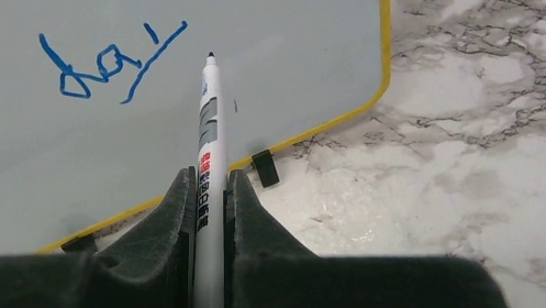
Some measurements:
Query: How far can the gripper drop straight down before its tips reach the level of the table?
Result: I'd estimate 169 mm.
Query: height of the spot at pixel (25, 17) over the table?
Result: Its height is 166 mm.
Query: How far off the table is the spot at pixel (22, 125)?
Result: It's 118 mm up.
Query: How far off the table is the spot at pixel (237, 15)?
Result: It's 128 mm up.
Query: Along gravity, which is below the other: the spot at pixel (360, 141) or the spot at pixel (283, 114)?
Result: It's the spot at pixel (360, 141).
